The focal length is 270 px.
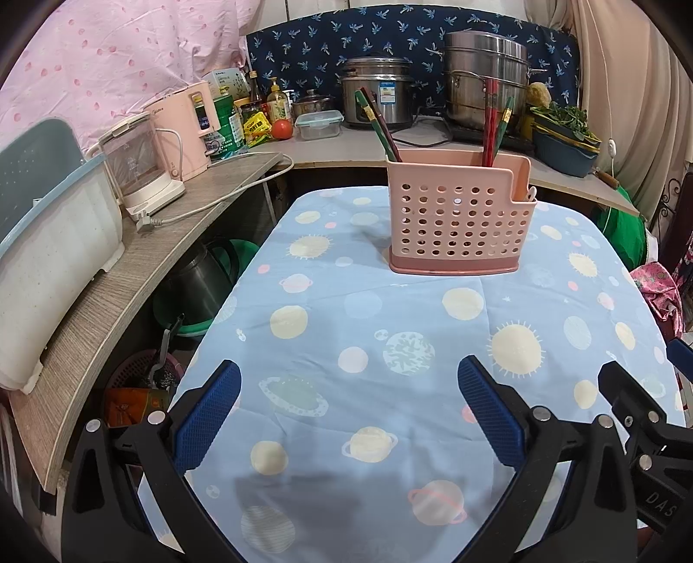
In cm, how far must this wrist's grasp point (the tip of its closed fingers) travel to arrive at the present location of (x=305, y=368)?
14.3

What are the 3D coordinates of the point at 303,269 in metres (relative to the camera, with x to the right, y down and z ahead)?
(-0.061, -0.016, 0.367)

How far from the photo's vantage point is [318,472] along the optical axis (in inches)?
7.05

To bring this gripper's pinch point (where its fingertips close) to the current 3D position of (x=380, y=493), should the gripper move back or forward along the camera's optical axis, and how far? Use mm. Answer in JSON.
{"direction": "forward", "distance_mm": 31}

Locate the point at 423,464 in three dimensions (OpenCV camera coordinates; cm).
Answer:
(6.3, 15.2, 17.6)

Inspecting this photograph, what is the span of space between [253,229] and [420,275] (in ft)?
1.865

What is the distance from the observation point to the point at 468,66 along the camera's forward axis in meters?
0.504

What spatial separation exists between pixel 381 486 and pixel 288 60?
136.3 centimetres

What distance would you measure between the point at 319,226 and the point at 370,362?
26.9 cm

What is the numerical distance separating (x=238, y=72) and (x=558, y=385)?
4.655 feet

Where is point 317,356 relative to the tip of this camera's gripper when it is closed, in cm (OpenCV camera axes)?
(-3.0, 4.3, 13.4)

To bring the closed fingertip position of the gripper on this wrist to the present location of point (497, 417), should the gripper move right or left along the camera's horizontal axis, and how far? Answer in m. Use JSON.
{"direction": "right", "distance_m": 0.048}

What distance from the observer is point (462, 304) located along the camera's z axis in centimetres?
29.0

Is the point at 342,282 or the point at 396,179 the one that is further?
the point at 342,282

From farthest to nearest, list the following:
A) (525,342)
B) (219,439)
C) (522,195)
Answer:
1. (522,195)
2. (525,342)
3. (219,439)

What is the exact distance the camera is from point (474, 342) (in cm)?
25.2

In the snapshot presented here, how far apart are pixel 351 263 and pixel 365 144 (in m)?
0.461

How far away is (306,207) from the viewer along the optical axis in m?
0.507

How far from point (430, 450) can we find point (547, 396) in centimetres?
13.2

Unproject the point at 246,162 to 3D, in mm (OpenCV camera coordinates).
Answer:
(-247, -289, 573)

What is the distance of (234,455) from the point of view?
0.190m

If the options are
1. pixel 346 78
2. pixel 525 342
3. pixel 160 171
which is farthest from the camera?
pixel 346 78

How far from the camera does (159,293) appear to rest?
567mm

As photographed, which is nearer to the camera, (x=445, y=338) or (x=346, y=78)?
(x=445, y=338)

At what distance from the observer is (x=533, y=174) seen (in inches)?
19.91

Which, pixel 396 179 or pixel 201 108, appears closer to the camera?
pixel 396 179

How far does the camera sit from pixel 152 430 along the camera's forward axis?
5.3 centimetres
